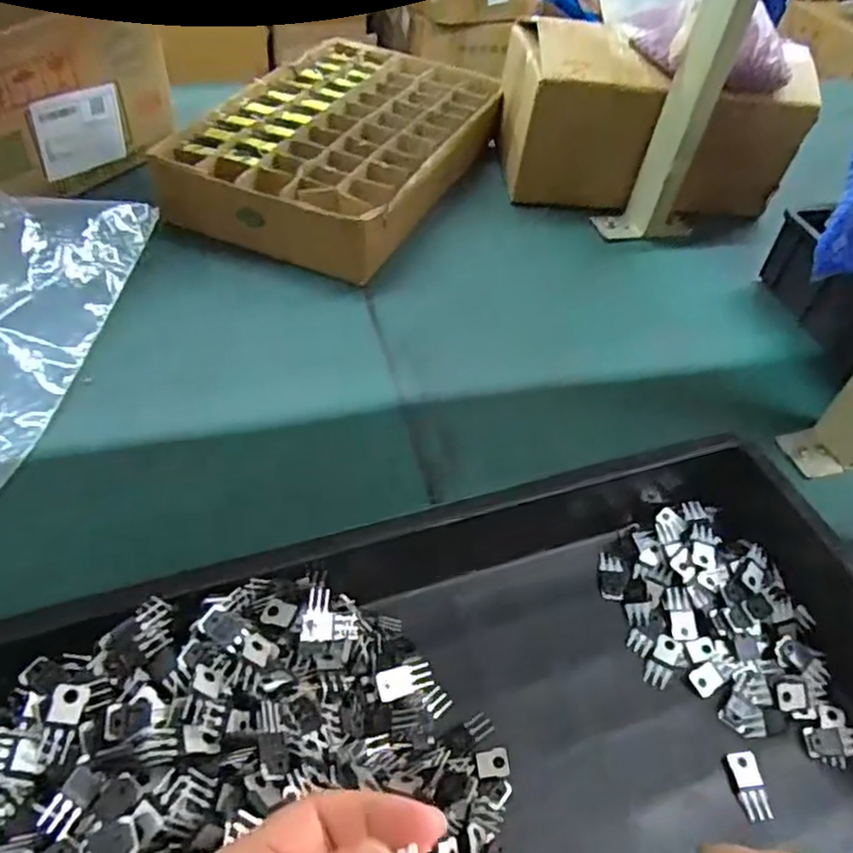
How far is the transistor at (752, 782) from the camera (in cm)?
38.8
